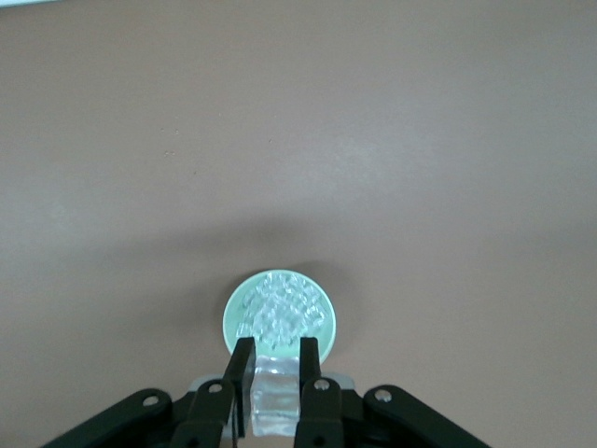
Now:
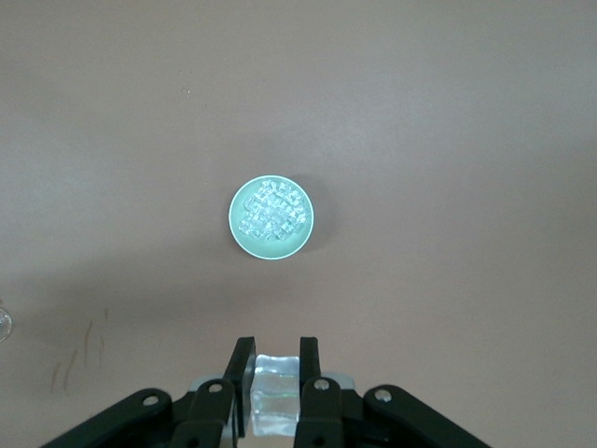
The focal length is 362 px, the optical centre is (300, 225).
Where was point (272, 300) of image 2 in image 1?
hidden
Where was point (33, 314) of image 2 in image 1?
out of view
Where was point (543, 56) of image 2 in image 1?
out of view
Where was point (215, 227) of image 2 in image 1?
[206, 329]
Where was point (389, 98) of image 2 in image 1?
[427, 165]
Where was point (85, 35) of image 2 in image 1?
[38, 88]
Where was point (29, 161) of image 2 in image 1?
out of view
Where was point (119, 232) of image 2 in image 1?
[80, 337]
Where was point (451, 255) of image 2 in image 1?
[507, 360]
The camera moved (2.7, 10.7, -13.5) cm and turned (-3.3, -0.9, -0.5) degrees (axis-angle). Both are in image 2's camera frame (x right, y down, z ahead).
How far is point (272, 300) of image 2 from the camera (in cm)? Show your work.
Match in image 1: hidden, so can't triangulate
Estimated depth ≈ 64.5 cm
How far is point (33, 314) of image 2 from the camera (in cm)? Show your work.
Match in image 1: out of view, so can't triangulate
Estimated depth ≈ 65.2 cm
